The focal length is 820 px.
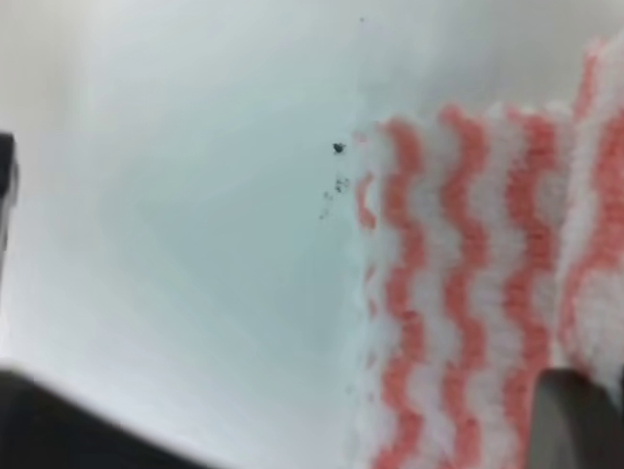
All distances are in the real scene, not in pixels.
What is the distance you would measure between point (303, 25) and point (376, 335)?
0.09 meters

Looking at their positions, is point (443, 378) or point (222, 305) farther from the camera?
point (222, 305)

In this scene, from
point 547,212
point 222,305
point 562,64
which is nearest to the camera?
point 547,212

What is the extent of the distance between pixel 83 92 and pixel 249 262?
2.90 inches

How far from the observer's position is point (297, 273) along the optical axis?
0.691 feet

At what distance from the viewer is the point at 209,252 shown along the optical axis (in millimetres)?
221

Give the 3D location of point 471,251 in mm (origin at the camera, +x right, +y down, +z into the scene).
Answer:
(31, 3, 160)

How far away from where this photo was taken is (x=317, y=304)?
208 mm

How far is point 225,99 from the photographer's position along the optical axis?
22.0 centimetres

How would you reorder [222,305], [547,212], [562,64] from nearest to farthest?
[547,212], [562,64], [222,305]

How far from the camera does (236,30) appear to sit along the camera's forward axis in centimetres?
21.9

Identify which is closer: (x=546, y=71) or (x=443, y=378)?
(x=443, y=378)

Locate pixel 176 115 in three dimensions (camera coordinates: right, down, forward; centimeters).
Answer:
(-3.7, -3.3, 22.6)

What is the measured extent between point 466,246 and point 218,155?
85 mm

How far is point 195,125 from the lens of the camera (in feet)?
0.73

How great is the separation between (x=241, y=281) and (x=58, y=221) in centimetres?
6.4

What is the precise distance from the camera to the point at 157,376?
0.23 meters

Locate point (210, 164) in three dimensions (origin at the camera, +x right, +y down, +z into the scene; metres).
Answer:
(-0.027, -0.019, 0.222)

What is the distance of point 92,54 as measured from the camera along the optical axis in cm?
23.8

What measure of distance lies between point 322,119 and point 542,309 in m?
0.08

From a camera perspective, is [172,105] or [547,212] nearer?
[547,212]

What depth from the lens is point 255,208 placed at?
0.22 m

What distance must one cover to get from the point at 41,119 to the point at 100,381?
0.263 feet
